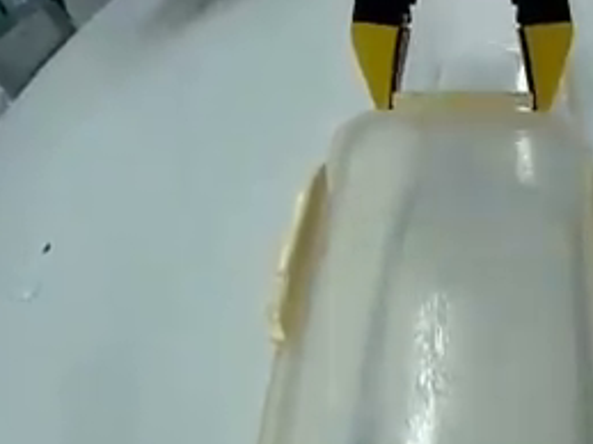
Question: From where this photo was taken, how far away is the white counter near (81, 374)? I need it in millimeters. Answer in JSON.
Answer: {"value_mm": 318}

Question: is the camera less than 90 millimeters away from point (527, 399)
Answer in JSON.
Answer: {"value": false}

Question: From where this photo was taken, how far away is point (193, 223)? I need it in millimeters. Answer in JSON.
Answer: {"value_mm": 358}

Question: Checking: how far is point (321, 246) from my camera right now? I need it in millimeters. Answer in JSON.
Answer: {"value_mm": 172}

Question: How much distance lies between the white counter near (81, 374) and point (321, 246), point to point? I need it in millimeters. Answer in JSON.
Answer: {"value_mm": 242}

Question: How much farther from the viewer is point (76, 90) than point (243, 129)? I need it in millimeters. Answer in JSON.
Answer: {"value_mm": 326}

